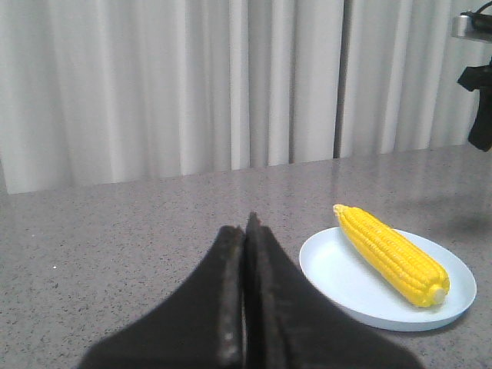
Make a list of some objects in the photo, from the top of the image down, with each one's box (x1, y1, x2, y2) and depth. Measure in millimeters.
yellow corn cob: [334, 204, 450, 307], 372 mm
white plate: [299, 227, 477, 331], 463 mm

